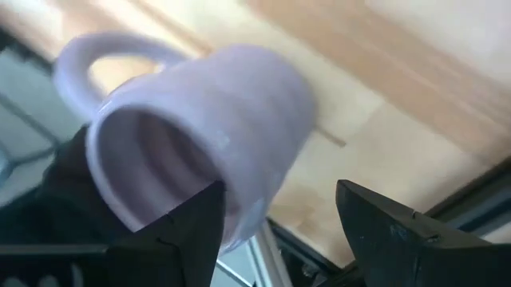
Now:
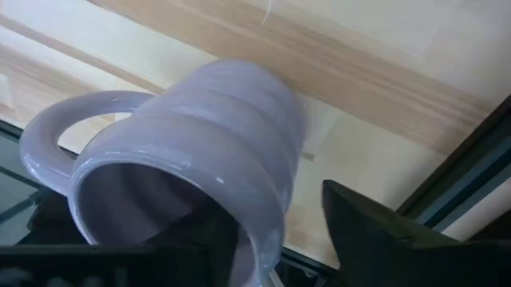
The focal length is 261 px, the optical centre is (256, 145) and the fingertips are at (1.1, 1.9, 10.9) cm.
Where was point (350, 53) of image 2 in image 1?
[409, 40]
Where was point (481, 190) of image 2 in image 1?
out of view
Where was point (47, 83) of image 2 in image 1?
[89, 15]
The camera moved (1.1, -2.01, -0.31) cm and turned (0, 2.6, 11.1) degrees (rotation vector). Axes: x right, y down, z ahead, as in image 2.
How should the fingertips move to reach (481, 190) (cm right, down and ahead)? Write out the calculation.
Match in image 1: out of view, so can't triangulate
Depth by eye ~ 14.9 cm
Right of the camera ~ 13.0 cm
Down from the camera ~ 2.7 cm
From the fingertips = (right, down, depth) - fingertips = (13.0, 2.7, 14.9) - (1.1, 1.9, 10.9) = (11.9, 0.8, 4.0) cm
Between the fingers? no
